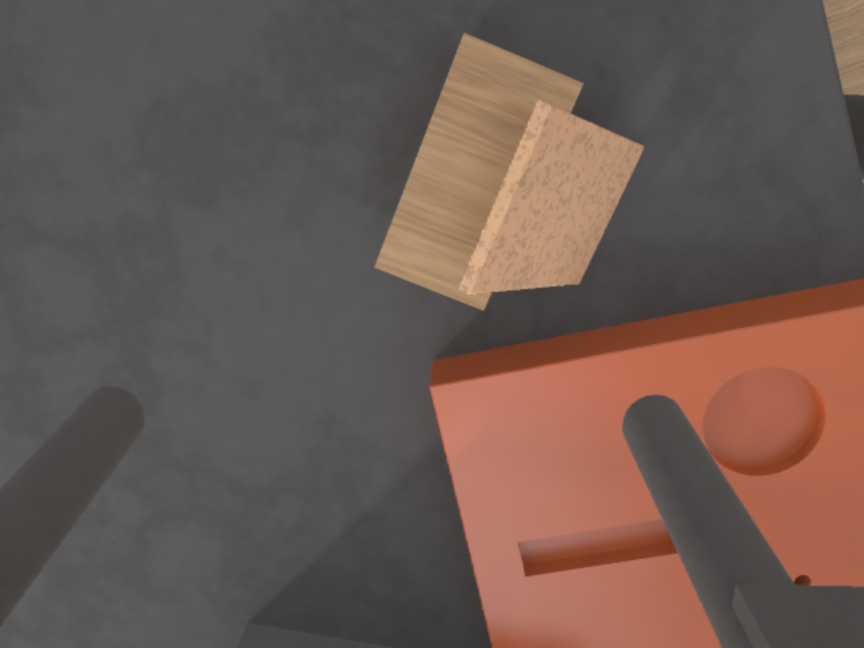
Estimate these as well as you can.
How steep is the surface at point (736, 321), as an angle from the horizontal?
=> 89°
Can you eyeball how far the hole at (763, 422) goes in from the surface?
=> 0.6 centimeters
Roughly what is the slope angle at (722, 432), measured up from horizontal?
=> 0°
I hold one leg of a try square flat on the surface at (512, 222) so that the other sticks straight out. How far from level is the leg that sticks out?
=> 31°
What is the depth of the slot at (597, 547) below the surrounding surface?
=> 0.7 centimeters
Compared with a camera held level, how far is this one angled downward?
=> 72°
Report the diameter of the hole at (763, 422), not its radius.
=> 4.1 centimeters
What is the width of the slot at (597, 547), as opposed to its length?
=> 1.5 centimeters
